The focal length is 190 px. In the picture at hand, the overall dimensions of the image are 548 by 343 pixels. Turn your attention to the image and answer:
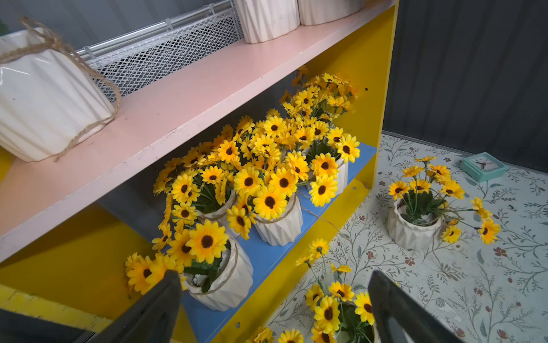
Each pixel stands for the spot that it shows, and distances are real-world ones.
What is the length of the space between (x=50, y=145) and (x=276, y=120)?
261 mm

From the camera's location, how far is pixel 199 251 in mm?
178

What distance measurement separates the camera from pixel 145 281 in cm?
20.6

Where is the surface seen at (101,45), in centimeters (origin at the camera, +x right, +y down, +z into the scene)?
(-29.1, -19.8, 32.3)

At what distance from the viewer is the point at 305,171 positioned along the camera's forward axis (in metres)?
0.258

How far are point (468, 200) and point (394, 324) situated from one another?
1.858 ft

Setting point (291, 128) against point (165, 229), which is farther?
point (291, 128)

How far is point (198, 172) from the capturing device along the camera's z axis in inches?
13.07

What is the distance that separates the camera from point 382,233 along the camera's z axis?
457mm

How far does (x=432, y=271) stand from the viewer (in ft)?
1.255

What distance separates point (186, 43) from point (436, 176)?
559mm

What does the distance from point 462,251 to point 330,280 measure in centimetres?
27.4

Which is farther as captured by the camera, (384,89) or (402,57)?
(402,57)

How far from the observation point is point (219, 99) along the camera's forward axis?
0.549 feet

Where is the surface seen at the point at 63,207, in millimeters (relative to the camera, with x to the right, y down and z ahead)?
(-132, 21, 120)

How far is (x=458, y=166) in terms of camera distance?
527 mm

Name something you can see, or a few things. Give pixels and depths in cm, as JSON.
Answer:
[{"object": "end pot", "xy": [227, 279], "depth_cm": 25.7}]

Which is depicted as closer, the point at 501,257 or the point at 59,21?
the point at 59,21
